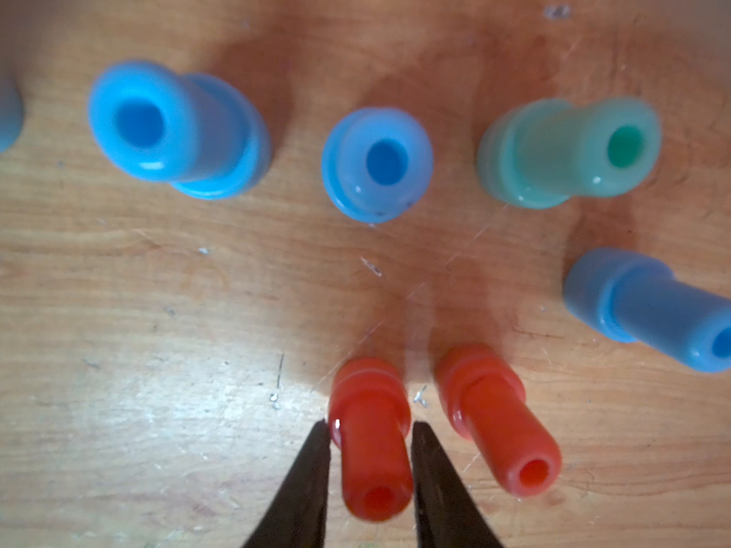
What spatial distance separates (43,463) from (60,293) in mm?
59

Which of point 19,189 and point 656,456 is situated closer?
point 19,189

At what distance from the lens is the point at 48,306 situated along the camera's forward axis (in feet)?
0.309

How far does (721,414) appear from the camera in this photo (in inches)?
5.02

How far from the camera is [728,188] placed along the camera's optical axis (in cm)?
10.2

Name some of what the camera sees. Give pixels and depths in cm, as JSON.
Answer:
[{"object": "upright red stamp", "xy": [373, 475], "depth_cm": 7.4}]

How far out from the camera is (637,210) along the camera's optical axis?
10.1 centimetres

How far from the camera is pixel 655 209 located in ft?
0.333

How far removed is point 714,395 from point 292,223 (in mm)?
181

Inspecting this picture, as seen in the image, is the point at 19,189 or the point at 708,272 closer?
the point at 19,189

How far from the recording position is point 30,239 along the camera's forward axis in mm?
89

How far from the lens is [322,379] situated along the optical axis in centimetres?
10.8

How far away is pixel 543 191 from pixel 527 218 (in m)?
0.026

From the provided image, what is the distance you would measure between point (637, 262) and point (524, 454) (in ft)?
0.203

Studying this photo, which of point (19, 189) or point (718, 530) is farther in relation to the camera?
point (718, 530)

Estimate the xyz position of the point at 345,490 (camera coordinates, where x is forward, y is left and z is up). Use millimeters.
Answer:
(76, 5, -49)

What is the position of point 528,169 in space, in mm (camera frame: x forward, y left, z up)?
(73, -39, 24)

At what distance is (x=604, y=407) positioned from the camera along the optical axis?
121 millimetres
